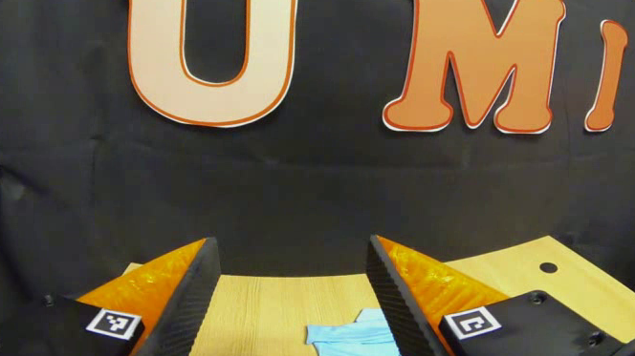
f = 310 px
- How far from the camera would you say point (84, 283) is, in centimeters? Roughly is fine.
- 51 centimeters
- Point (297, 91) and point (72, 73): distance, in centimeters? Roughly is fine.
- 43 centimeters
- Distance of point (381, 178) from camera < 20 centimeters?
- no
